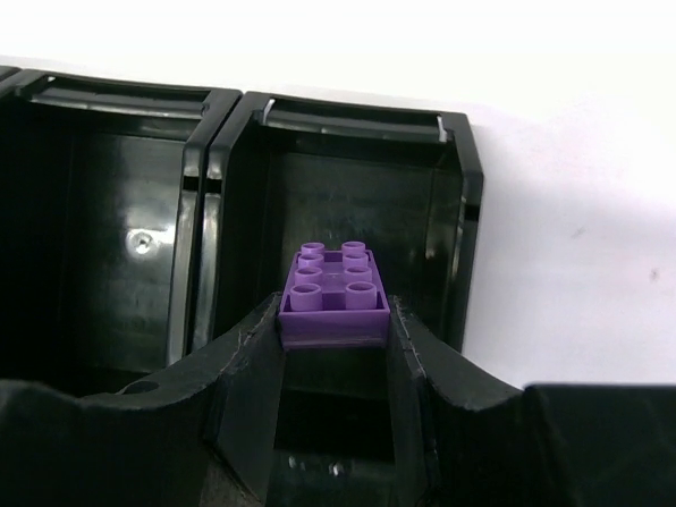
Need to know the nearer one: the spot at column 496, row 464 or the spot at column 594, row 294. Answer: The spot at column 496, row 464.
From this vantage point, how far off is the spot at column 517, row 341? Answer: 27.4 centimeters.
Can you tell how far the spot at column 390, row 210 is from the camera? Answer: 26.3 centimeters.
